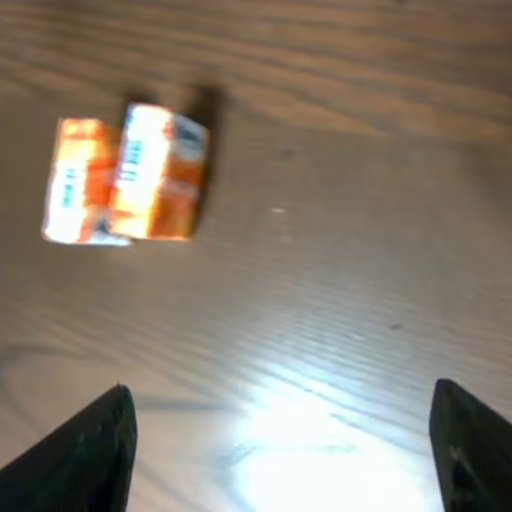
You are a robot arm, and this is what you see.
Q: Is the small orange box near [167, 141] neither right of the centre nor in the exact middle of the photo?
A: yes
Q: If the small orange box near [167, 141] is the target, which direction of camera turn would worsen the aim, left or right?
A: right
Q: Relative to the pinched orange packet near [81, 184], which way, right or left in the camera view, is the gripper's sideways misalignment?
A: right
